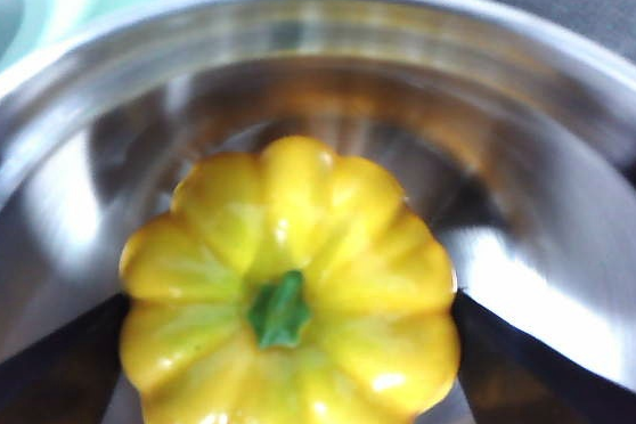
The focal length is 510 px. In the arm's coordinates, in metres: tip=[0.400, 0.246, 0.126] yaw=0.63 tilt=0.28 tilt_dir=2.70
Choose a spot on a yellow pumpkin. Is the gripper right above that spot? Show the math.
Yellow pumpkin: pixel (290, 292)
Going straight down, the gripper lands at: (291, 309)
Offset right in the image ~ 0.002 m
Offset up in the image ~ 0.011 m
Image right, in the arm's axes = (cos(yaw), sin(yaw)) = (cos(0.63), sin(0.63)) = (0.808, 0.589)
Image up, in the arm's axes = (-sin(yaw), cos(yaw)) = (-0.589, 0.808)
Move = offset right * image right + offset up * image up = 0.002 * (0.808, 0.589) + 0.011 * (-0.589, 0.808) = (-0.005, 0.010) m
Goal = tip + move = (0.400, 0.246) + (-0.005, 0.010) = (0.395, 0.256) m
Distance to move = sqrt((-0.005)**2 + 0.010**2) = 0.011 m
Lined up (within 0.02 m)? 0.011 < 0.02, so yes
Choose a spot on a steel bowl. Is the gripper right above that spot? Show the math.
Steel bowl: pixel (290, 23)
Going straight down, the gripper lands at: (291, 309)
Offset right in the image ~ -0.003 m
Offset up in the image ~ 0.068 m
Image right, in the arm's axes = (cos(yaw), sin(yaw)) = (cos(0.63), sin(0.63)) = (0.808, 0.589)
Image up, in the arm's axes = (-sin(yaw), cos(yaw)) = (-0.589, 0.808)
Move = offset right * image right + offset up * image up = -0.003 * (0.808, 0.589) + 0.068 * (-0.589, 0.808) = (-0.042, 0.053) m
Goal = tip + move = (0.400, 0.246) + (-0.042, 0.053) = (0.358, 0.299) m
Distance to move = sqrt((-0.042)**2 + 0.053**2) = 0.068 m
Lined up (within 0.02 m)? 0.068 >= 0.02, so no
